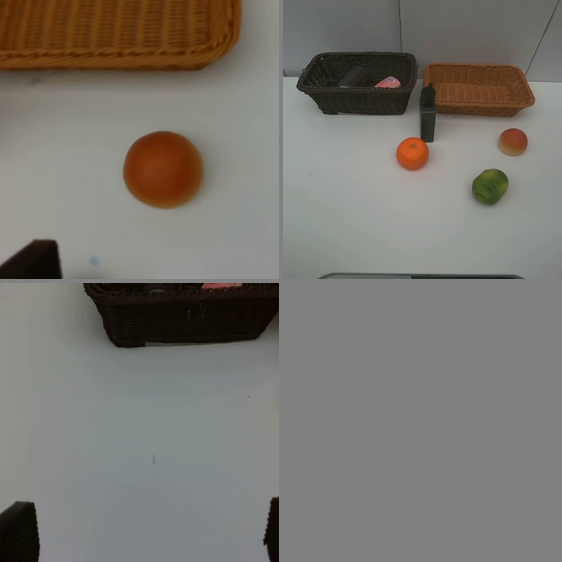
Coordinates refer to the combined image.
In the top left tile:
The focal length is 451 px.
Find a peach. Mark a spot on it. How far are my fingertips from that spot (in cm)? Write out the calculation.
Where the fingertips would meet: pixel (219, 260), depth: about 12.0 cm
Peach: pixel (163, 169), depth: about 35.7 cm
Forward = object depth - fingertip depth = 35.7 - 12.0 = 23.7 cm
Right of the fingertips: about -3.5 cm
Down from the fingertips: about -1.0 cm
Distance = sqrt(forward^2 + right^2 + down^2) = sqrt(23.7^2 + (-3.5)^2 + (-1.0)^2) = 24.0 cm
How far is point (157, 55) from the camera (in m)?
0.378
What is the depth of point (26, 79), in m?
0.457
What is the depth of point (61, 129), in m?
0.433
